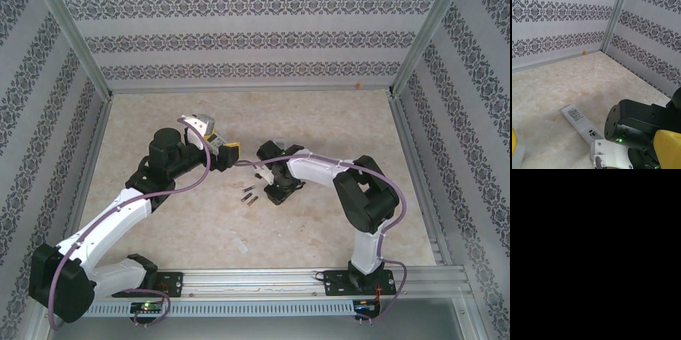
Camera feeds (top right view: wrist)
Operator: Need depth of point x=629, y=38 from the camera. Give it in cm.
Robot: It's 78.1cm away.
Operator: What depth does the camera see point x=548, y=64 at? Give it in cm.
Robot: It's 59.1cm away.
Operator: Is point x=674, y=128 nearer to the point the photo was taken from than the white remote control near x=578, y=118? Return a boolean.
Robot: true
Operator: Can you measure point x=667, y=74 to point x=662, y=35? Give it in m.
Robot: roughly 0.186m
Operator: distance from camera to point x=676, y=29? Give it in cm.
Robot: I'd estimate 62.9cm.
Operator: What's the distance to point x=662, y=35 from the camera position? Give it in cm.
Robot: It's about 67.0cm away.
